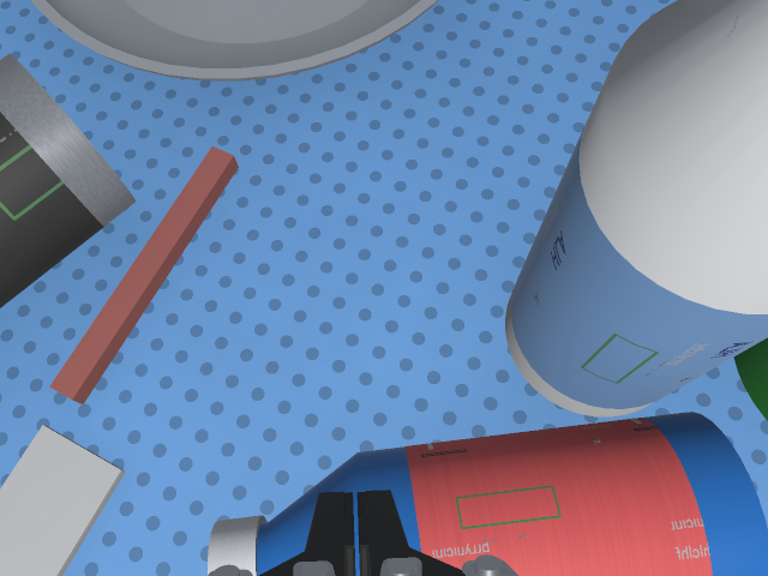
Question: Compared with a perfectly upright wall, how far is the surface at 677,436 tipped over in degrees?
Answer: 44 deg

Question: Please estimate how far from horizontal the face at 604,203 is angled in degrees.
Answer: 90 deg

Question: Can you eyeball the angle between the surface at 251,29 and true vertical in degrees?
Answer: 90 deg

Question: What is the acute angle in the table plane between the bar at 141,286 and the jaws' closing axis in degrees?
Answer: 60 deg

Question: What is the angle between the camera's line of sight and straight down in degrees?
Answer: 21 deg

